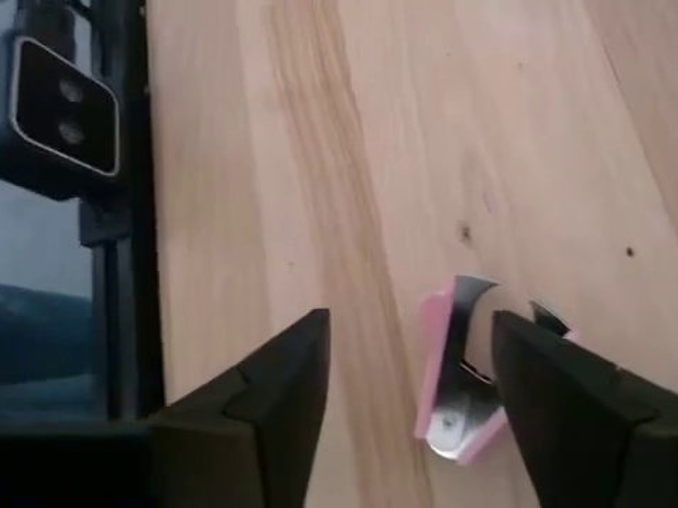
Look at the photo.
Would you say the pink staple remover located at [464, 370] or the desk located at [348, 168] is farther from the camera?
The desk.
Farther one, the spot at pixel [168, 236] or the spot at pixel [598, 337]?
The spot at pixel [168, 236].
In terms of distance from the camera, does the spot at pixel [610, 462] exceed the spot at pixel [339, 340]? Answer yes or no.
No.
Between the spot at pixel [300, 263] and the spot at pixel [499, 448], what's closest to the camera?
The spot at pixel [499, 448].
